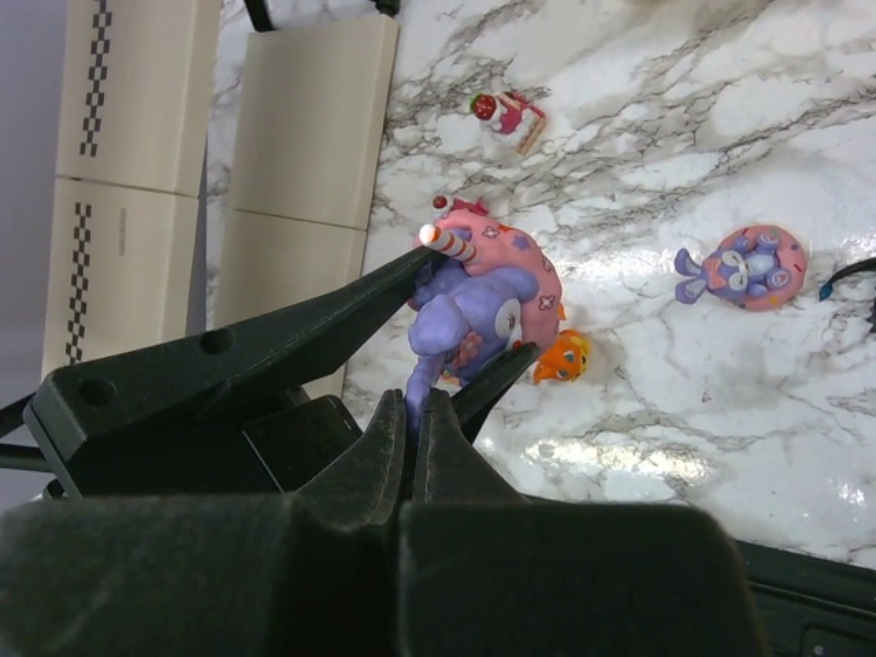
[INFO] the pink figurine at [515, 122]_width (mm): 43
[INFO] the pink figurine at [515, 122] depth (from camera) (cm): 47.3
